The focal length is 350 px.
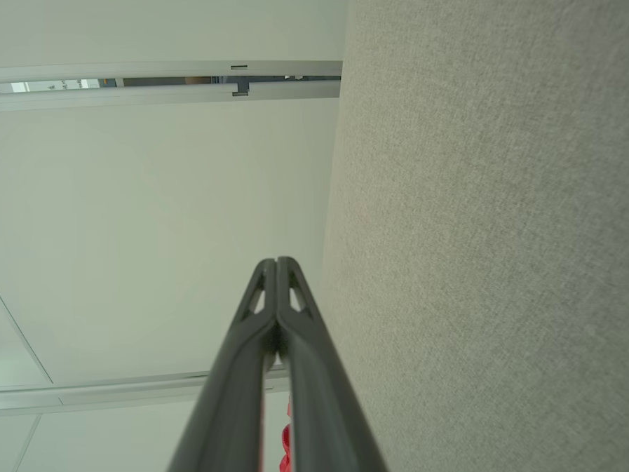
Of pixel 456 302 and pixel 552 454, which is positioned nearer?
pixel 552 454

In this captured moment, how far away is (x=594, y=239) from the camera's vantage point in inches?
5.70

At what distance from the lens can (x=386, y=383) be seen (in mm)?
324

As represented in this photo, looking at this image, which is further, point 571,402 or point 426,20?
point 426,20

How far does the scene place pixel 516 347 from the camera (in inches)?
7.23

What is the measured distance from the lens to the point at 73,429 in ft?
3.497

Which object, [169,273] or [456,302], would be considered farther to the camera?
[169,273]

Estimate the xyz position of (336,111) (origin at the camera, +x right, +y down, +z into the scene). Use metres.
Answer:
(0.050, -0.294, 0.838)

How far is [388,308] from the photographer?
0.309 m

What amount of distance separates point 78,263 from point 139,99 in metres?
0.517

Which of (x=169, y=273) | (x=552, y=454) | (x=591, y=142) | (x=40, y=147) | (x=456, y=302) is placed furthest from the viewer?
(x=169, y=273)

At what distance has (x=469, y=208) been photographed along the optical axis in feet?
0.674

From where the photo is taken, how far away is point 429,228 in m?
0.243

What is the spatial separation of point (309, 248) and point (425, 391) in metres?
0.790

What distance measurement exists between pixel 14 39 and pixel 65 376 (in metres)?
1.101

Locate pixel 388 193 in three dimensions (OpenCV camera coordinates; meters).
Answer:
(0.060, -0.035, 0.296)

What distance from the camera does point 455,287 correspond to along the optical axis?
0.222 meters

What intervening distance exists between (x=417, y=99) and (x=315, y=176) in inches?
26.75

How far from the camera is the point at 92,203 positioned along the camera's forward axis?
83.6 centimetres

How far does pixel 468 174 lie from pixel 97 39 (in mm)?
789

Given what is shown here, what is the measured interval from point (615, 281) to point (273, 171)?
2.624 feet

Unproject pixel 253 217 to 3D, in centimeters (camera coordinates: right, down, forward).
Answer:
(-16.9, -5.0, 95.1)

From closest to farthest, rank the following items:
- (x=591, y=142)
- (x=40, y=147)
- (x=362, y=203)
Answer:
(x=591, y=142)
(x=362, y=203)
(x=40, y=147)
